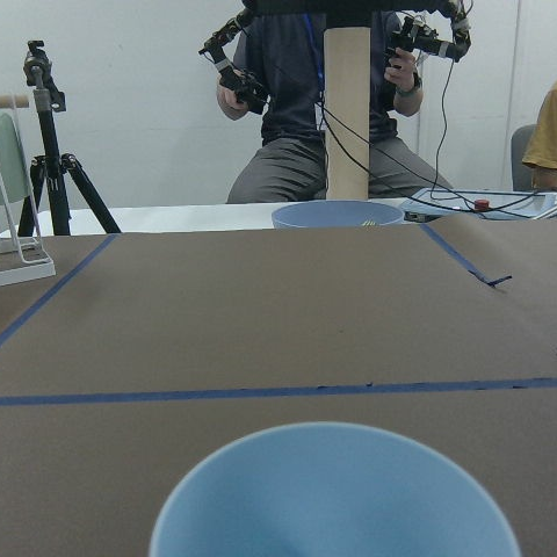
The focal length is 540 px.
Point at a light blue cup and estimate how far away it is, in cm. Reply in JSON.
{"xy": [334, 499], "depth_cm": 15.4}
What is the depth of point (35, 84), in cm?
80.3
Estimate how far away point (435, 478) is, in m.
0.14
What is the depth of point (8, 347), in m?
0.40
